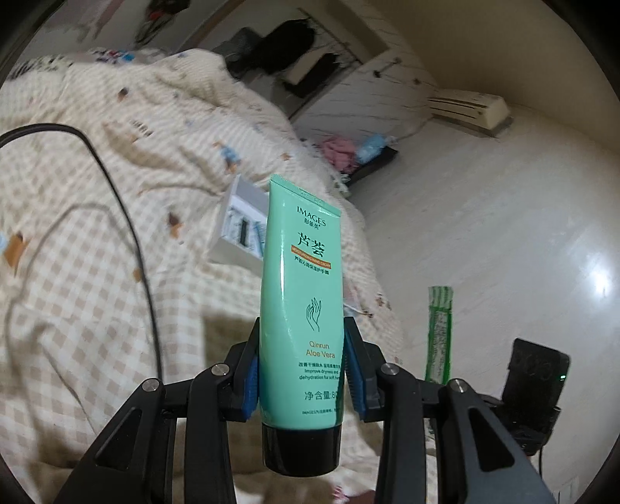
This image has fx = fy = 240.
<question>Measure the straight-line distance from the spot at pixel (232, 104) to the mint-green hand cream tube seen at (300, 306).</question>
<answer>1052 millimeters</answer>
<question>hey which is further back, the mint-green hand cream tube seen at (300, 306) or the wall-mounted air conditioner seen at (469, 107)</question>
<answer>The wall-mounted air conditioner</answer>
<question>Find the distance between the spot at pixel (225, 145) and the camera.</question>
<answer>375 millimeters</answer>
